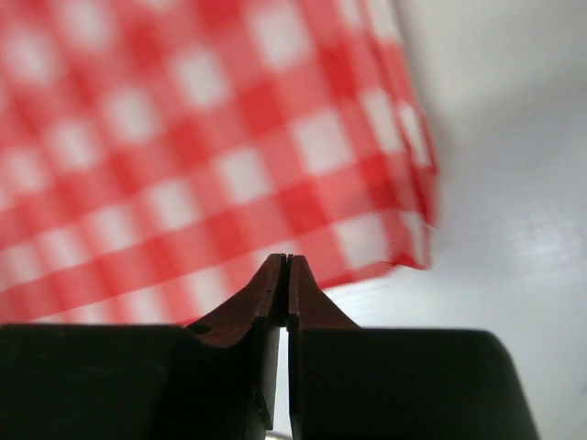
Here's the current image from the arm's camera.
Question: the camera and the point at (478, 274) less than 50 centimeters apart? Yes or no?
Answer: Yes.

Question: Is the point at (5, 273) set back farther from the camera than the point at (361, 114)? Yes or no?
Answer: Yes.

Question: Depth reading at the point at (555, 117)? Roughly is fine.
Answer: 18 centimeters.

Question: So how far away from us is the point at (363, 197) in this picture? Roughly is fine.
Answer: 21 centimeters.

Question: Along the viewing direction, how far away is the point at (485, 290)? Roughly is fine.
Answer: 21 centimeters.

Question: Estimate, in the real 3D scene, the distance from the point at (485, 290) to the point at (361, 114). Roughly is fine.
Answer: 13 centimeters.

